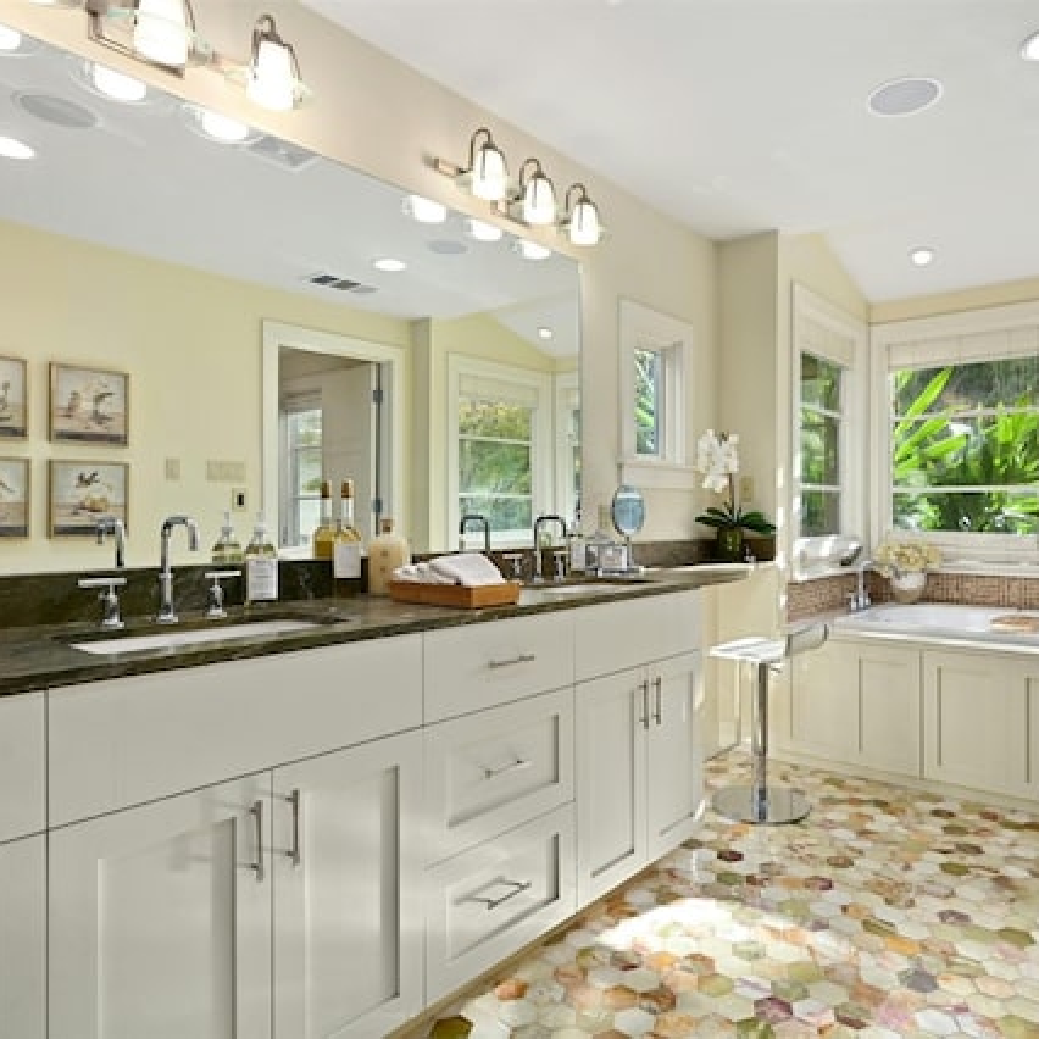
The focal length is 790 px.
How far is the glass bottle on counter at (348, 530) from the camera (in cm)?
226.0
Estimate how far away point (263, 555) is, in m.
2.02
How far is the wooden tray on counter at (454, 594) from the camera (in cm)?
205.7
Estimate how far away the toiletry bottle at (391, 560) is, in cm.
229.5
